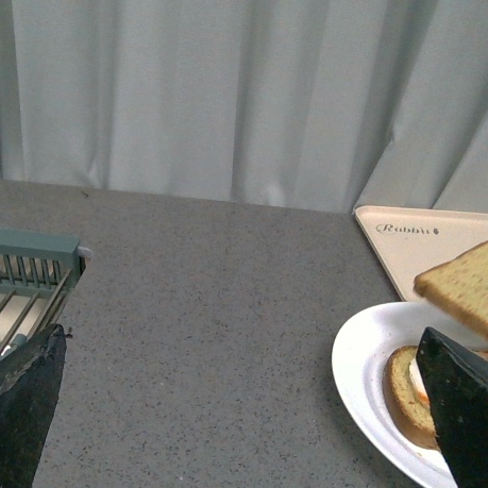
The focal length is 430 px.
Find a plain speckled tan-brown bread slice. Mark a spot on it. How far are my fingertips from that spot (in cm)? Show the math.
Where the fingertips would meet: pixel (241, 338), depth ≈ 10.2 cm
Plain speckled tan-brown bread slice: pixel (413, 419), depth ≈ 34.8 cm
Ahead = object depth - fingertip depth = 34.8 - 10.2 = 24.6 cm
Right of the fingertips ≈ 16.7 cm
Down from the fingertips ≈ 11.2 cm
Distance = √(ahead² + right² + down²) = √(24.6² + 16.7² + 11.2²) = 31.8 cm
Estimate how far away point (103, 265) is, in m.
0.546
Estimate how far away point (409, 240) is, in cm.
65.2
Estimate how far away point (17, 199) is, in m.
0.688
